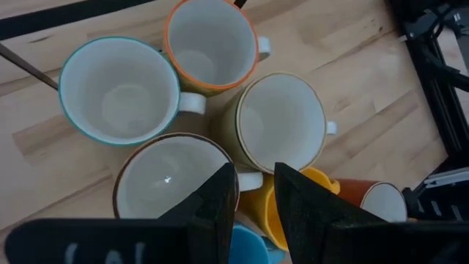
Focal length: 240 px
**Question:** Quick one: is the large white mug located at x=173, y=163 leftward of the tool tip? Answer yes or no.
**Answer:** yes

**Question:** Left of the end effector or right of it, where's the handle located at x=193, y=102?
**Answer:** left

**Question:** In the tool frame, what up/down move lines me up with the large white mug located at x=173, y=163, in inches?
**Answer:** 1.4 inches down

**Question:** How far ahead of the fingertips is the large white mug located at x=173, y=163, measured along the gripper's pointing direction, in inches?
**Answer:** 3.3 inches

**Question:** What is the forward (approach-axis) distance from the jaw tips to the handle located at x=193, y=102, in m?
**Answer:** 0.109 meters

